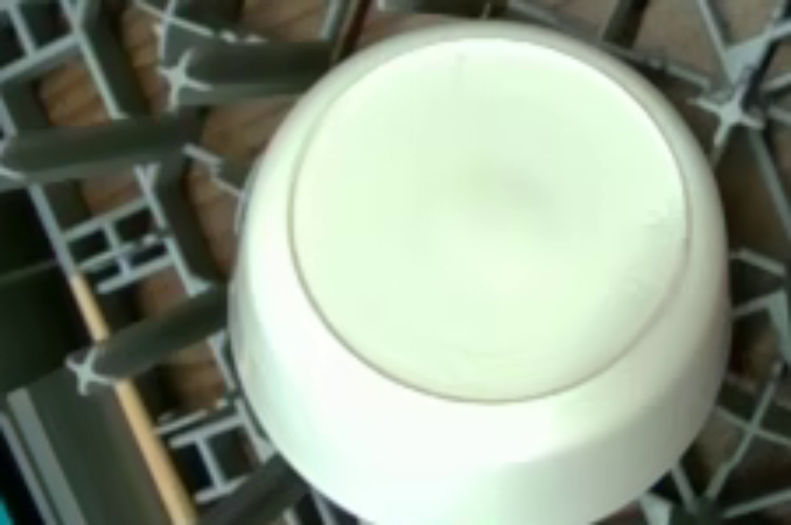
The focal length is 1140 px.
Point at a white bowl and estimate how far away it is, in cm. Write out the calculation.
Position in the image: (484, 257)
Opposite edges: (236, 283), (726, 283)
Span in pixels = 726 - 236 = 490 px
True span ≈ 9.9 cm
Distance from the camera = focal length * true span / span in pixels = 1140 * 9.9 / 490 = 23.0 cm
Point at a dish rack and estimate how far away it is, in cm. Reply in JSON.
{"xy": [57, 43], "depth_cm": 33.6}
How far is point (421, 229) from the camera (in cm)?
22.7
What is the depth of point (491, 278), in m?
0.224
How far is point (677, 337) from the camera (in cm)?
22.3
